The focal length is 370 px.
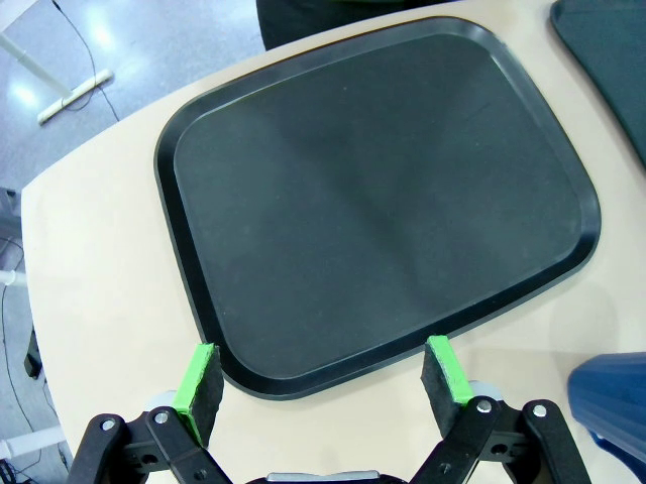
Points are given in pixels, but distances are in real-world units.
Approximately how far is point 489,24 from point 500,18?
2.1cm

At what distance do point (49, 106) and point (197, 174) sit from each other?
5.838 feet

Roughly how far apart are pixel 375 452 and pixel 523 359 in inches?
5.31

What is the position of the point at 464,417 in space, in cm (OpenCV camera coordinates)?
(4.0, 4.8, 9.0)

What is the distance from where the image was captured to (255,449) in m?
0.25

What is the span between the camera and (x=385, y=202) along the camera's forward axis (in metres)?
0.27

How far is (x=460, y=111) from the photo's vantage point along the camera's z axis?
0.28 m

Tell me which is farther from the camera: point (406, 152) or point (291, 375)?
point (406, 152)

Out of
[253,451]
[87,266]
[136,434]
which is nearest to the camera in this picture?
[136,434]

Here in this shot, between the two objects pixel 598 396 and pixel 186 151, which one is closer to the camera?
pixel 598 396

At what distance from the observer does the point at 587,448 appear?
0.731 ft

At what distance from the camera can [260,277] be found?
27.1 cm

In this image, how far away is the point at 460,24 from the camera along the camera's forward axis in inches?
11.48

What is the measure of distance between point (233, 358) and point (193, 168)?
0.525 ft

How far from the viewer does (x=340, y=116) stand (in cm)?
29.0

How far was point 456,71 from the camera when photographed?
0.29 meters

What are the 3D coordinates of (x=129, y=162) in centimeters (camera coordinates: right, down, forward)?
(-18.2, -8.1, 30.5)

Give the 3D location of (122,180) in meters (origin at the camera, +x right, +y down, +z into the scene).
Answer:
(-0.186, -0.064, 0.302)

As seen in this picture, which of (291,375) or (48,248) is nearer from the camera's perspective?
(291,375)

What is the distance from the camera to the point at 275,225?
0.28 m

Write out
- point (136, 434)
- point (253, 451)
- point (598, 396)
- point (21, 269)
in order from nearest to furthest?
1. point (136, 434)
2. point (598, 396)
3. point (253, 451)
4. point (21, 269)

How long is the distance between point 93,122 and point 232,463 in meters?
1.63

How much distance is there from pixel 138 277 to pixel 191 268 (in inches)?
2.29
